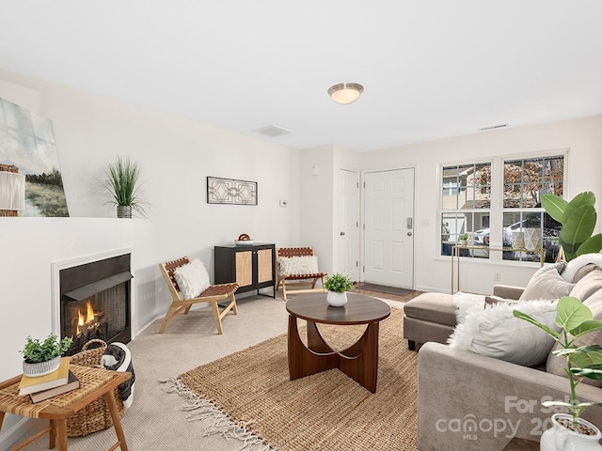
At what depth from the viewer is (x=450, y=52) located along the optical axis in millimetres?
2406

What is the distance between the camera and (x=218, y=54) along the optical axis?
246 cm

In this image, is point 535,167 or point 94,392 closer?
point 94,392

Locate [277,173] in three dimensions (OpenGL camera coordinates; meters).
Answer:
(-0.39, 0.86, -5.33)

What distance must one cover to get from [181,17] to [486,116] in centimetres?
354

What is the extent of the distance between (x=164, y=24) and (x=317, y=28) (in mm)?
985

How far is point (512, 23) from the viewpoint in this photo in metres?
2.05

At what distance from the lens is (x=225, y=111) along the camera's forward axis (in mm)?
3730

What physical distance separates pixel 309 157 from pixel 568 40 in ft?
12.2

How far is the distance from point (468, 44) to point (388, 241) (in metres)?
3.73

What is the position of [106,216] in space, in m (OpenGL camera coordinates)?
(-1.97, 0.09, -3.29)

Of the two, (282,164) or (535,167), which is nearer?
(535,167)

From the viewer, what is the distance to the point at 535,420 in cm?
124

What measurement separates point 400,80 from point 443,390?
2504mm

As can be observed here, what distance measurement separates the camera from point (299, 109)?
144 inches

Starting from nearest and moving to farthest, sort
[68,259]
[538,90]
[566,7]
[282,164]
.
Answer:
[566,7] < [68,259] < [538,90] < [282,164]

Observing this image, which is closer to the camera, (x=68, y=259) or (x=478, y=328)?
(x=478, y=328)

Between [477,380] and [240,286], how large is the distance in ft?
10.6

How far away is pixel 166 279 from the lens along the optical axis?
3322 mm

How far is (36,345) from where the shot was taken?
1.46 metres

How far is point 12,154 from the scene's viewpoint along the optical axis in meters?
2.45

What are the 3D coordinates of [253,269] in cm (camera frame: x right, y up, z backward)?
(-65, -59, -441)

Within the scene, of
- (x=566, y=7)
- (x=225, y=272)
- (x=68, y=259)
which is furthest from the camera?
(x=225, y=272)
